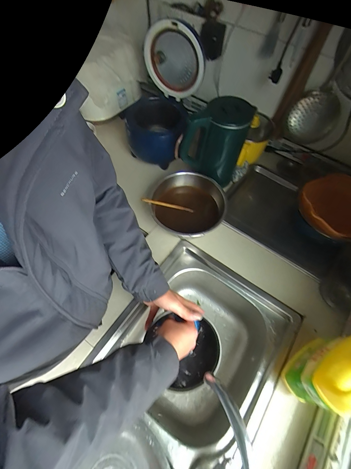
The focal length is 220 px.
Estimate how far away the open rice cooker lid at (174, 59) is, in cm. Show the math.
Edges: (177, 19), (177, 100)
Actual size ≈ 25.8 cm
Apparent size = 100 - 19 = 81 px
Depth = focal length * actual size / apparent size = 220 * 25.8 / 81 = 70.1 cm
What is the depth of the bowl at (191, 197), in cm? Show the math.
Edges: (150, 205), (226, 205)
Actual size ≈ 23.3 cm
Apparent size = 226 - 150 = 76 px
Depth = focal length * actual size / apparent size = 220 * 23.3 / 76 = 67.4 cm
